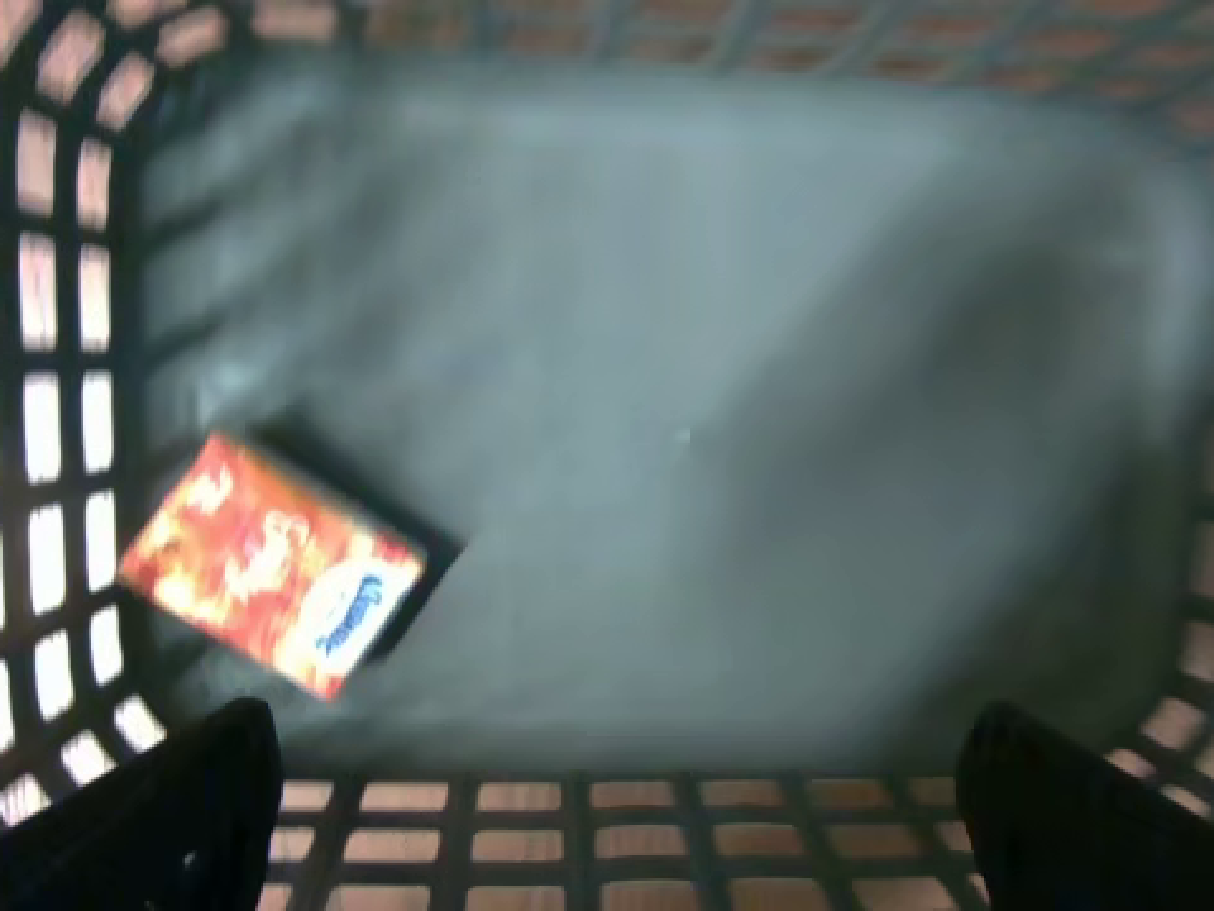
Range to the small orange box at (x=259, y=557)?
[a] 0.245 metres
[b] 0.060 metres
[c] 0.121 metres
[a] 0.245 metres
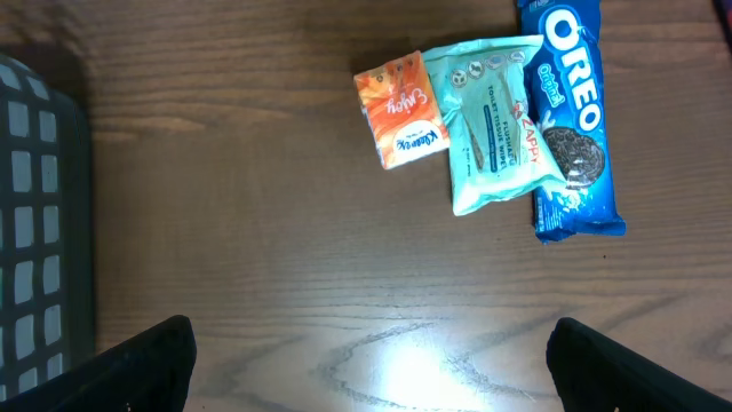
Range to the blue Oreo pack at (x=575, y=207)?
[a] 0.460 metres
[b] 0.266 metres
[b] 0.266 metres
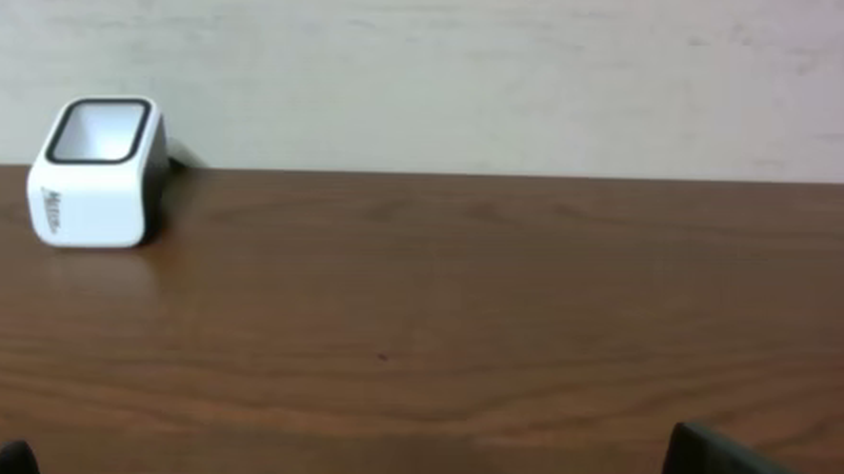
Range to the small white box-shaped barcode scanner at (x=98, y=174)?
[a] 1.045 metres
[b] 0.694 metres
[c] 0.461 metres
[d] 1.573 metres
[c] 0.461 metres
